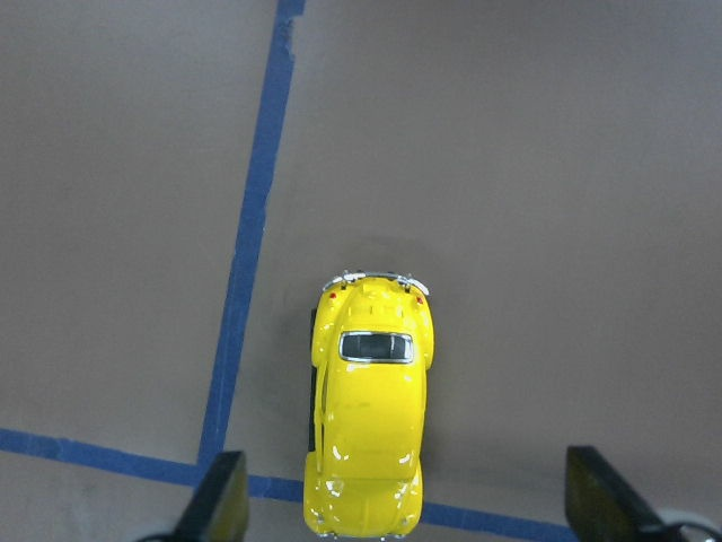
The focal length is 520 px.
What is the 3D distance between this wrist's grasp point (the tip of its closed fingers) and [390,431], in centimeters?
2.7

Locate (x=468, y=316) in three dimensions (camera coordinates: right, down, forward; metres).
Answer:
(0.042, 0.021, 0.218)

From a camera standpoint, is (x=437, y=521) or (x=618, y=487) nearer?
(x=618, y=487)

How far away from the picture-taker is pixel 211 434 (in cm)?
22.1

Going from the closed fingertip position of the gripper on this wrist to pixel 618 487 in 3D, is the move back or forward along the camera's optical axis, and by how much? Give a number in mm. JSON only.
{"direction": "back", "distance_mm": 39}

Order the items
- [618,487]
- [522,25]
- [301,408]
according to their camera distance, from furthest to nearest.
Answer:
[301,408] > [522,25] > [618,487]

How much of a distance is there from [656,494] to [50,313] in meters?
0.271

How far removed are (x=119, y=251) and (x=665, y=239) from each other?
0.222 m

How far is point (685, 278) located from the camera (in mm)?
218

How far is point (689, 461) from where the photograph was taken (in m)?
0.231

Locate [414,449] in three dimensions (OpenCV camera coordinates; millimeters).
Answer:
(17, 67, 191)

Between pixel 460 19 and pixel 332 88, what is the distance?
5.6cm

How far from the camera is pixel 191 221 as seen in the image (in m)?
0.207

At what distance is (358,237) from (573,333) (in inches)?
3.92

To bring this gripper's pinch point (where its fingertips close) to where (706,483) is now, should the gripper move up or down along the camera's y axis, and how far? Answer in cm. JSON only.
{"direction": "down", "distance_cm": 3.7}

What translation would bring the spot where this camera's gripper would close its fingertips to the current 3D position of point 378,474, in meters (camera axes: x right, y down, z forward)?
(-0.007, 0.016, 0.031)

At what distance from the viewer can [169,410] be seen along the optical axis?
0.716 feet

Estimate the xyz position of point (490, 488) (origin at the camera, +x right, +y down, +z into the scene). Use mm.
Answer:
(54, 97, 229)

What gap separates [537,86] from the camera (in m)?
0.204

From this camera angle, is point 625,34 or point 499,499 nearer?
point 625,34

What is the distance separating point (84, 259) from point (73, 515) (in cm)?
11.2

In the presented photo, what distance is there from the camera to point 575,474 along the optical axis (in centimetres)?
13.8

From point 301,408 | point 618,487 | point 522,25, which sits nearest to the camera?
point 618,487

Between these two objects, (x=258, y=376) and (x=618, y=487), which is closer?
(x=618, y=487)

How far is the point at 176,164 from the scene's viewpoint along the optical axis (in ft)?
0.667

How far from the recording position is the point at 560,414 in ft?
0.738

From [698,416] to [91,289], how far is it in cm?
26.3
